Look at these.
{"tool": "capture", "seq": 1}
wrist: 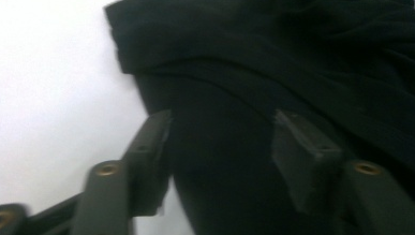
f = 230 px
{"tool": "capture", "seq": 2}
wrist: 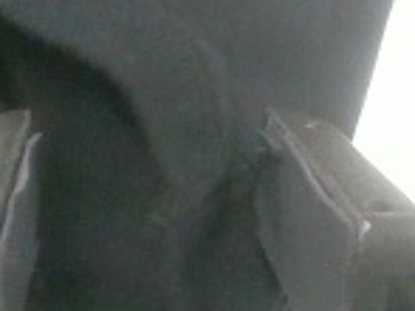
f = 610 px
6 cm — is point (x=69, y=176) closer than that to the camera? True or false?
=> False
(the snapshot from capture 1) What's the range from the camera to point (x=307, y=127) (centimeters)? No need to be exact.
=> 8 cm
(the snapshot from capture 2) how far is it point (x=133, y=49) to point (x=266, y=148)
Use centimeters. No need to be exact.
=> 3 cm
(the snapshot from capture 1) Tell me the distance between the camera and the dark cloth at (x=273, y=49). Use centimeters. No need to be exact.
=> 18 cm
